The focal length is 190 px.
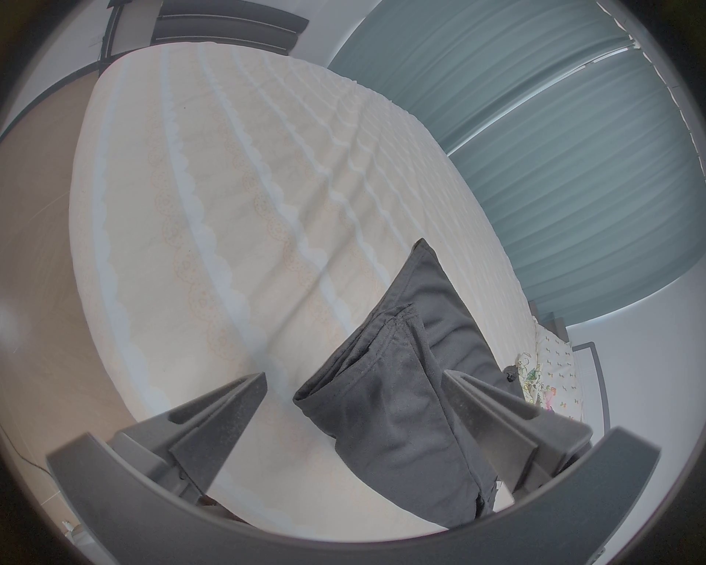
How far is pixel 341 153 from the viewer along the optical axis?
25.4 cm

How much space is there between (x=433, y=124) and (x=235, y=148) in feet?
5.352

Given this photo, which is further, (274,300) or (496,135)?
(496,135)

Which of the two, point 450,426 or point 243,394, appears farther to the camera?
point 450,426

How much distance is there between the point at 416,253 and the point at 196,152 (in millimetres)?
285

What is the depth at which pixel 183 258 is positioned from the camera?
4.15 inches

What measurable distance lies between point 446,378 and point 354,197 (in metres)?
0.222

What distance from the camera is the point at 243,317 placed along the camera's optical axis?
119mm

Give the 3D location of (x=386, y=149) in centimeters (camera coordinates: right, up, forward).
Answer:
(7.6, 30.0, 37.3)

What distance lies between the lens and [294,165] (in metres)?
0.194

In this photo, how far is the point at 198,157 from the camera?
0.128 meters

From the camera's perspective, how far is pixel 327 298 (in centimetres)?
16.3

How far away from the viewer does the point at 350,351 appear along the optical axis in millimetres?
150

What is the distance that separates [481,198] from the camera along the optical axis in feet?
4.014

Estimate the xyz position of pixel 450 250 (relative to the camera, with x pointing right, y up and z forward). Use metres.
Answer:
(0.206, 0.068, 0.373)

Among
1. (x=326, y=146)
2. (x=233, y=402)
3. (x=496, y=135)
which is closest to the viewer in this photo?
(x=233, y=402)

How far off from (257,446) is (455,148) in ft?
5.736

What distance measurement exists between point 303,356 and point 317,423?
0.165 feet

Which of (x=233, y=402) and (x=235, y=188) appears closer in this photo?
(x=233, y=402)

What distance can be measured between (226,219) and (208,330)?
0.087 m

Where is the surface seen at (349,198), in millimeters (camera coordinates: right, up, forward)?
(-4, 106, 227)

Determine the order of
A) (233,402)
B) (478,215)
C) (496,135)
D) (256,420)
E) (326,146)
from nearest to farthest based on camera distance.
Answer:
(233,402) < (256,420) < (326,146) < (478,215) < (496,135)

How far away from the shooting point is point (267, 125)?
191 mm
